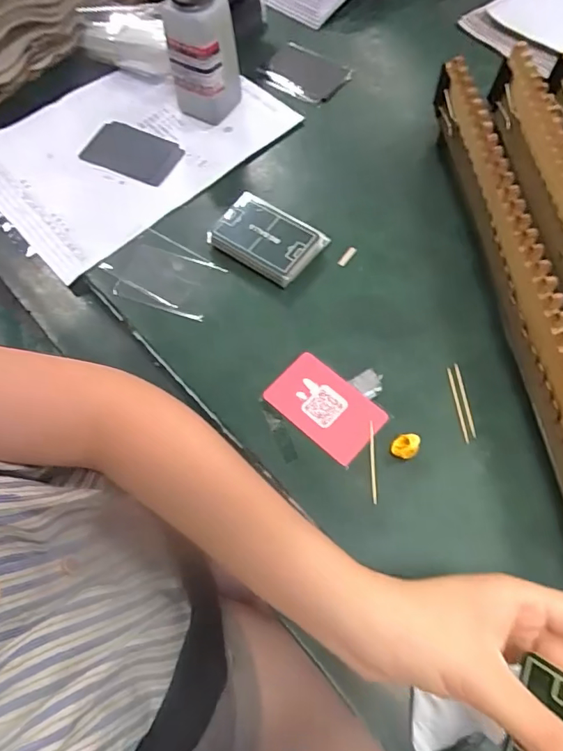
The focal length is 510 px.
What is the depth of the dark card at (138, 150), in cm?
52.3
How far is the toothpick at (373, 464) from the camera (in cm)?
37.4
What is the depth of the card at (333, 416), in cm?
39.5
